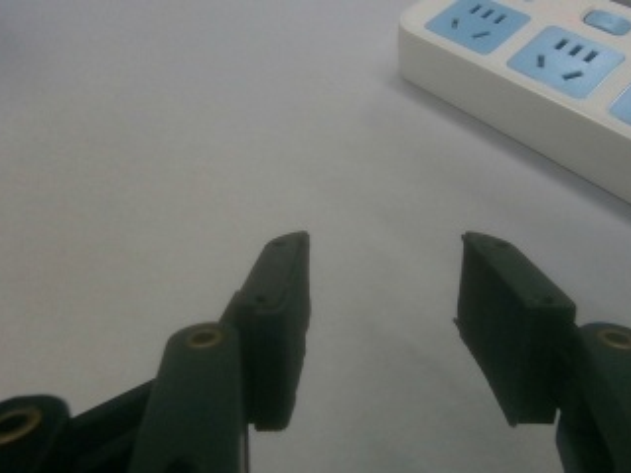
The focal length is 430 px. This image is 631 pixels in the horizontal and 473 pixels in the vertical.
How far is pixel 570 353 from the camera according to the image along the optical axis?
0.214 feet

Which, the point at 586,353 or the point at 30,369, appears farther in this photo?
the point at 30,369

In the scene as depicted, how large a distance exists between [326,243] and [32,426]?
0.122 meters

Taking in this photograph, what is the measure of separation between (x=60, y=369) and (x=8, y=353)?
0.023m

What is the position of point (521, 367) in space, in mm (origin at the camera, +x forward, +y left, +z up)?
(70, -35, -22)

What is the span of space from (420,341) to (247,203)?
92mm

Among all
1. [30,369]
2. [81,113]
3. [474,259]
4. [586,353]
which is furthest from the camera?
[81,113]

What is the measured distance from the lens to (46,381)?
0.517 feet

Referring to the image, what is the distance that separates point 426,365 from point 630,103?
11.9 cm

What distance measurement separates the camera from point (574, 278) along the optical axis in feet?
0.481

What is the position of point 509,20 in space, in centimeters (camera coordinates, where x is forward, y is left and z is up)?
(17.9, -8.4, 9.4)

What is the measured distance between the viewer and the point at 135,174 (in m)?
0.204

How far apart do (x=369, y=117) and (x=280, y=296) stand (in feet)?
0.483

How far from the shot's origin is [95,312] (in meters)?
0.169

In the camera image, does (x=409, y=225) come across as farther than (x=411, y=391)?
Yes

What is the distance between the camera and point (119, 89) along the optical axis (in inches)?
9.38

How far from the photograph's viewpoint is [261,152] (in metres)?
0.200

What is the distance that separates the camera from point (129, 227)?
18.8 centimetres

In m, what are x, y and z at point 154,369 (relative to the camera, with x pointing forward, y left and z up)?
(0.154, 0.056, -0.046)

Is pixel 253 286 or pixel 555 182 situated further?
pixel 555 182

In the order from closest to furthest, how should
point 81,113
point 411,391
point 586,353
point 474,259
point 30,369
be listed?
point 586,353 → point 474,259 → point 411,391 → point 30,369 → point 81,113

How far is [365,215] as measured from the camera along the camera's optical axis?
17.4 cm

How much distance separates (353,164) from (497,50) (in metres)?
0.075
